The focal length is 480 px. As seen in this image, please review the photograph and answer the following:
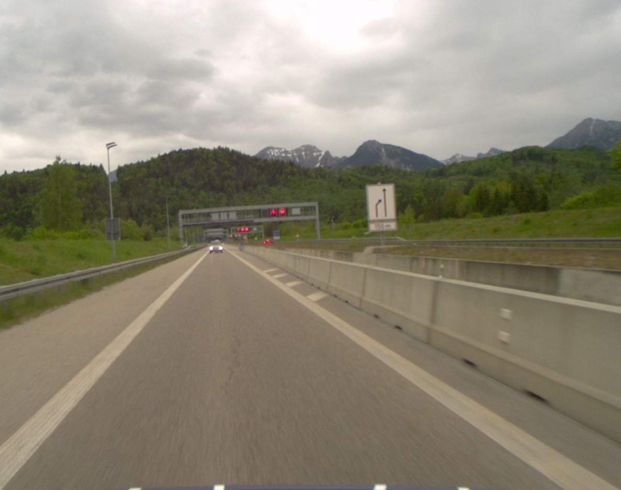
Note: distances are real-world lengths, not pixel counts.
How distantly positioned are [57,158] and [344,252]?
43.3 metres

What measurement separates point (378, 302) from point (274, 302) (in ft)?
13.2

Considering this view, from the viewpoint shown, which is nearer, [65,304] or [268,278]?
[65,304]

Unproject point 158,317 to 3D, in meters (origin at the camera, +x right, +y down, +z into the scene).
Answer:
(-3.49, 1.64, 10.25)

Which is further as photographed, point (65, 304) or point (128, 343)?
point (65, 304)

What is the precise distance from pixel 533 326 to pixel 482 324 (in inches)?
35.6

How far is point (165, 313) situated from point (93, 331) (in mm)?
2376

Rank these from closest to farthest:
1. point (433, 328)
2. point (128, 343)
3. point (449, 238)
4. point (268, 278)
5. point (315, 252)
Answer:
point (433, 328) < point (128, 343) < point (268, 278) < point (315, 252) < point (449, 238)

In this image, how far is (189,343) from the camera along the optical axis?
7.71 m

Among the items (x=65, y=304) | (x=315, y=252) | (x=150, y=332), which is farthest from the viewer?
(x=315, y=252)

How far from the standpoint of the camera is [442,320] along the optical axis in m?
6.78

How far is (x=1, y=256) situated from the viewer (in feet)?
70.9

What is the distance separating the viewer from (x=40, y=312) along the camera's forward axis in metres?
10.8

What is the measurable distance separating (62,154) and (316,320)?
2140 inches

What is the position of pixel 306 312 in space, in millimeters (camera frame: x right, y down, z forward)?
(-215, 1518, 10982)

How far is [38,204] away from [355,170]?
4680 centimetres

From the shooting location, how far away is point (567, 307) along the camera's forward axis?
32.3 ft

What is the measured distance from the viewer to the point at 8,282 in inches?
689

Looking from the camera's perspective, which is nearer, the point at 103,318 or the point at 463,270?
the point at 103,318

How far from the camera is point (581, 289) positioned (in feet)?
31.8

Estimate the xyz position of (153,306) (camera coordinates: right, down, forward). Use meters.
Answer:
(-4.27, 1.64, 12.16)

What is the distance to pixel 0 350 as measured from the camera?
23.0 ft

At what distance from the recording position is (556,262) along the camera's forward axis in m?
11.9
